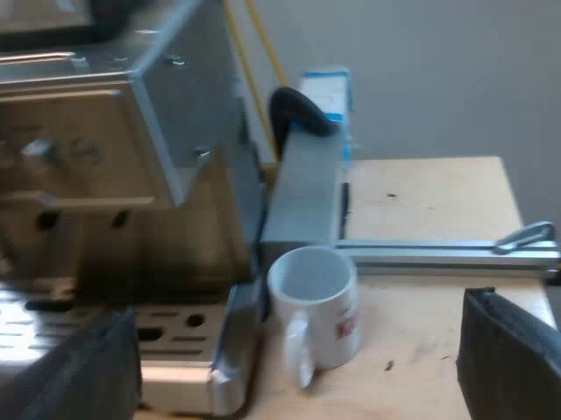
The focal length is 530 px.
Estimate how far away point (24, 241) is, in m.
0.568
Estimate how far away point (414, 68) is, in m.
1.008
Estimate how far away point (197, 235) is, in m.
0.526
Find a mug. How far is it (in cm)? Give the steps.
Location: (314, 302)
Opposite edges: (304, 246), (334, 367)
Span in pixels = √((334 − 304)² + (367 − 246)²) = 125 px
Physical span ≈ 11.8 cm
Distance = focal length × physical span ÷ span in pixels = 530 × 11.8 ÷ 125 = 50.0 cm
